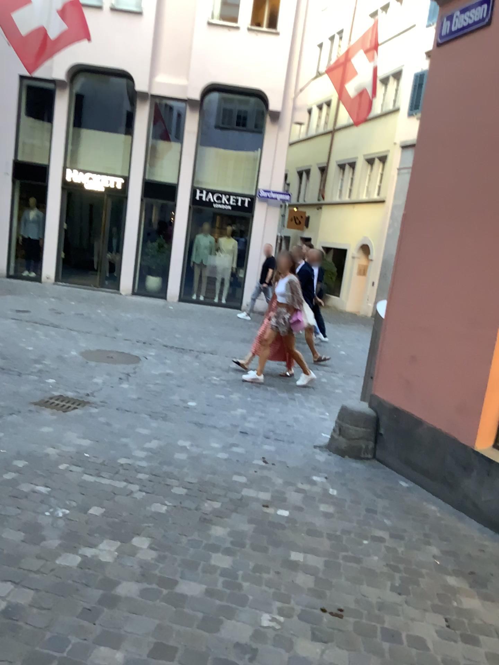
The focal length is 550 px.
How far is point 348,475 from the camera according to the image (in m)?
3.99

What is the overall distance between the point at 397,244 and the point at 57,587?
339 centimetres

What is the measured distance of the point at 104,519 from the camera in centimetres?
276

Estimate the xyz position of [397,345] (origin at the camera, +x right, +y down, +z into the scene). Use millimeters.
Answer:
(1171, 159, 4336)

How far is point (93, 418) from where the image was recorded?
4.43 meters

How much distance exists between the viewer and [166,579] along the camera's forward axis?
7.59 ft

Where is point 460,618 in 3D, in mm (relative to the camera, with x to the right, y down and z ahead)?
(889, 1233, 2320)

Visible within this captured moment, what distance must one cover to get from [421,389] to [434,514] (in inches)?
35.6

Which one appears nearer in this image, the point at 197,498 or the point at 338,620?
the point at 338,620

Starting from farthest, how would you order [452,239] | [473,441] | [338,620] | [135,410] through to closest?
1. [135,410]
2. [452,239]
3. [473,441]
4. [338,620]

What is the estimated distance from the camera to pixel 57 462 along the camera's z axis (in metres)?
3.42

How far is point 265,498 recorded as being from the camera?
131 inches

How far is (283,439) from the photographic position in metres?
4.63

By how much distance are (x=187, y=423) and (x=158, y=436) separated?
485mm

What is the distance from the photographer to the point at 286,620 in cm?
214

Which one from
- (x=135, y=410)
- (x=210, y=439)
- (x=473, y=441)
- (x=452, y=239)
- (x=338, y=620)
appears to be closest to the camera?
(x=338, y=620)

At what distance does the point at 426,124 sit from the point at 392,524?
2864 mm

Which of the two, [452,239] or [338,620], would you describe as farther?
[452,239]

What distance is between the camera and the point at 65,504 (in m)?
2.87

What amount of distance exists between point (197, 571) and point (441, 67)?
3.75 metres

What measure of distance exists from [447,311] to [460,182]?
0.90 metres

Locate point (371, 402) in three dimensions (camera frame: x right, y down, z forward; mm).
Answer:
(1019, 642, 4570)
